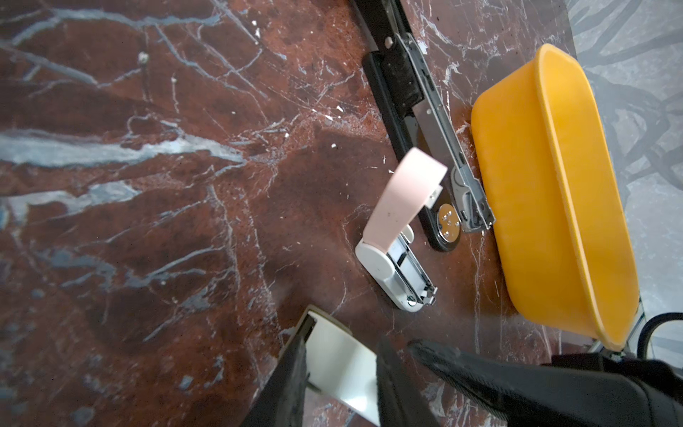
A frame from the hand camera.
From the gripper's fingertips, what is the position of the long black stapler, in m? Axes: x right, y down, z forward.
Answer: (0.053, -0.118, 0.077)
